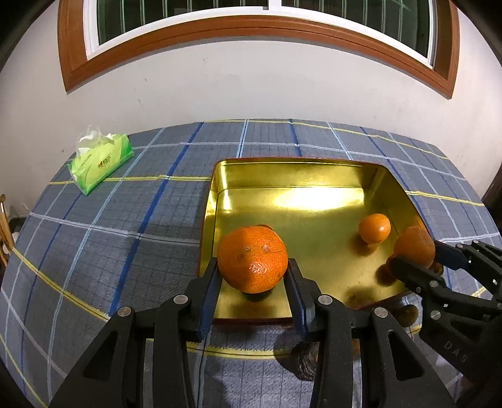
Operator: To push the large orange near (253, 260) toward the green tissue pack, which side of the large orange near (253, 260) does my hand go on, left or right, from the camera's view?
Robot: right
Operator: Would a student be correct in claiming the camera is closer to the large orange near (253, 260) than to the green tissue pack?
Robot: yes
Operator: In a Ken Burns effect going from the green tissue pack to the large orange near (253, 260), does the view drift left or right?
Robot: right
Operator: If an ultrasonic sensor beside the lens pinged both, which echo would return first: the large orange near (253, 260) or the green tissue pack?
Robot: the large orange
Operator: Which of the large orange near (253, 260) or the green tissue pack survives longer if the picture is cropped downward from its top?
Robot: the large orange
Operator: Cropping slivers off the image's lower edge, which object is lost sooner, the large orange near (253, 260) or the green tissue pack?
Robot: the large orange
